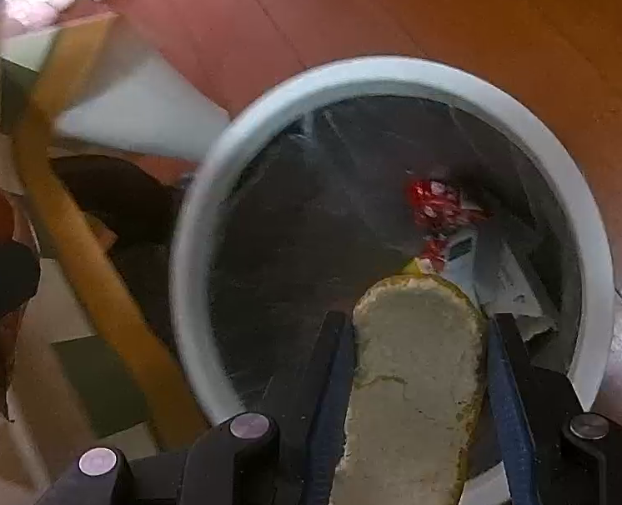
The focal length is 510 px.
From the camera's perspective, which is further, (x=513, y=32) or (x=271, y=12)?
(x=271, y=12)

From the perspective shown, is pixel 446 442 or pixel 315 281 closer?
pixel 446 442

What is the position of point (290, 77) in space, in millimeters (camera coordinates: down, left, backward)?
(-214, 30, -612)

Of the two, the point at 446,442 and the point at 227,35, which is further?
the point at 227,35

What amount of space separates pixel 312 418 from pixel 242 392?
0.24 m

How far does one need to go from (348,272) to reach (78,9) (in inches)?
35.13

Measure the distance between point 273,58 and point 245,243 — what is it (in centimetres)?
37.9

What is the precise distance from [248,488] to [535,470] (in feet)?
0.14

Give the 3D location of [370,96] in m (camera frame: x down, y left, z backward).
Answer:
(-0.083, -0.030, -0.264)

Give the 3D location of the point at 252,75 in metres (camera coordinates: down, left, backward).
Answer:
(-0.227, 0.083, -0.645)

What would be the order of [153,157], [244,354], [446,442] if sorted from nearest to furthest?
[446,442], [244,354], [153,157]

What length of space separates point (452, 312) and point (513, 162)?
16.1 centimetres

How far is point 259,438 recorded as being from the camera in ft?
0.26

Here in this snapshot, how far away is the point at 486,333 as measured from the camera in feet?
0.38

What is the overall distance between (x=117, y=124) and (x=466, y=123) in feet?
1.27

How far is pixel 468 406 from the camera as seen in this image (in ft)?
0.37

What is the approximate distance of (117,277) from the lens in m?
0.40

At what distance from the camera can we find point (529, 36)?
0.45 meters

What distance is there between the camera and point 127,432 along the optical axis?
0.995 feet

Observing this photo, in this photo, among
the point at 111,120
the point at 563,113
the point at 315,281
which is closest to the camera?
the point at 315,281

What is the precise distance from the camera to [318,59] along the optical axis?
591mm

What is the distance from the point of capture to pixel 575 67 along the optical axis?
0.43 metres

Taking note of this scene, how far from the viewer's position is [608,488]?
0.06 metres
